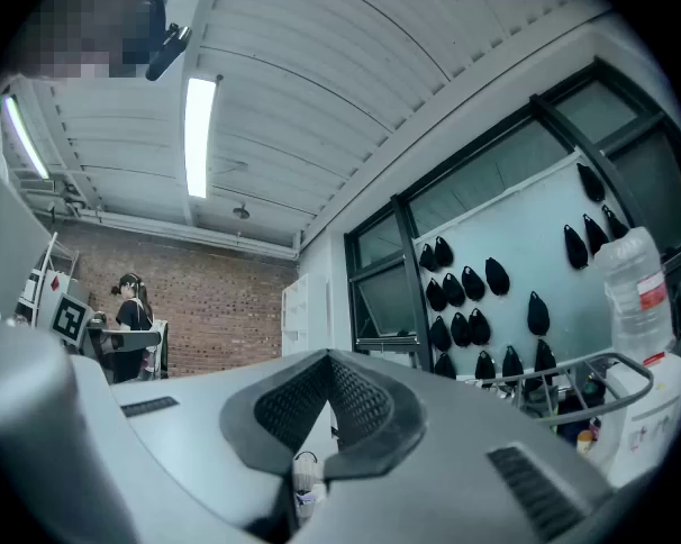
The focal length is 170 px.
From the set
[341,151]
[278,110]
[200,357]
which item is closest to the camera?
[278,110]

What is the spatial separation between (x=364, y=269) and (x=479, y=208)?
1341 mm

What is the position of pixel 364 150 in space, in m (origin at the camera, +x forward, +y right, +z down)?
(1.551, 0.268, -1.272)

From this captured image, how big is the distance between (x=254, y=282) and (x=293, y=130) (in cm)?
227.2

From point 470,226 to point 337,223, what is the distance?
1.577m

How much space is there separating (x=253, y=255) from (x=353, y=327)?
207.2 cm

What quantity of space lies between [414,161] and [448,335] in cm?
155.3

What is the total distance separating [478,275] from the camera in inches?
43.40

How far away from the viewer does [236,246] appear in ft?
7.909

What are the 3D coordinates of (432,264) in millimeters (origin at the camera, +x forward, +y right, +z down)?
(1377, 786, -59)

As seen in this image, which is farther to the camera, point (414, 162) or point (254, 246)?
point (254, 246)

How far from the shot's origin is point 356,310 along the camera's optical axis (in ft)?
6.945

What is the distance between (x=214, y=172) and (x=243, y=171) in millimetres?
372

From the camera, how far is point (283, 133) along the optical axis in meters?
1.286

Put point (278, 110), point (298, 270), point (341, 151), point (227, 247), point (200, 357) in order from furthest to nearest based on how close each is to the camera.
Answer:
point (298, 270) > point (227, 247) > point (200, 357) > point (341, 151) > point (278, 110)

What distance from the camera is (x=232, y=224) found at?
2489 mm

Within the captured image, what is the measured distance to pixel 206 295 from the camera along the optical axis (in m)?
2.149

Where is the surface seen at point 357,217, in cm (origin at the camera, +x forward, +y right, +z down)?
(217.4, 23.3, -71.5)

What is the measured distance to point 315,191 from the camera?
2.069 metres

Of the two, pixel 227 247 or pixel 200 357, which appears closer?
pixel 200 357

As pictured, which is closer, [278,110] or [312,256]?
[278,110]

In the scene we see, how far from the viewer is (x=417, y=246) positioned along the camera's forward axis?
5.240ft

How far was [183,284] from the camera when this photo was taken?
198.1cm
